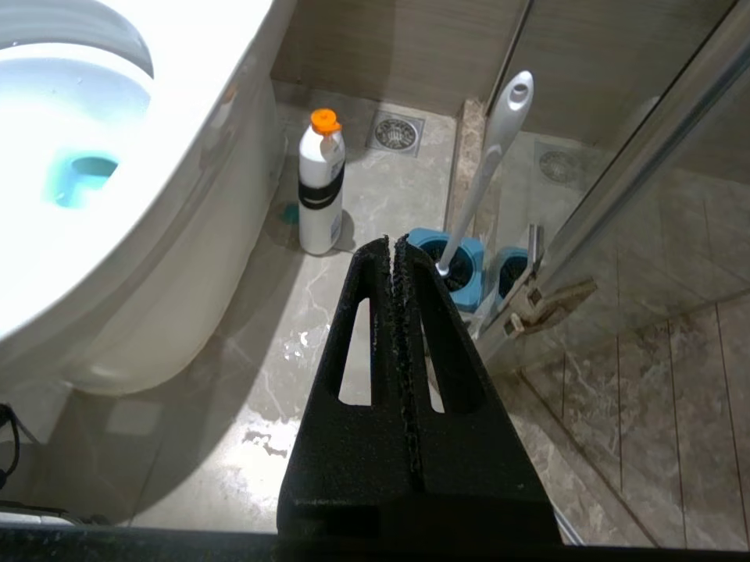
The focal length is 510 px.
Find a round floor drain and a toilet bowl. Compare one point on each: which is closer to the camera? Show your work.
Round floor drain: at (393, 131), depth ≈ 92.8 cm
Toilet bowl: at (63, 135), depth ≈ 58.0 cm
Compare the depths: 58.0 < 92.8
Closer: toilet bowl
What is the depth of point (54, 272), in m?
0.34
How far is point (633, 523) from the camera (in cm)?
62.7
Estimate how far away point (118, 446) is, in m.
0.64
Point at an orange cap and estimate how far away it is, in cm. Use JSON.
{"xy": [324, 115], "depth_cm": 57.8}
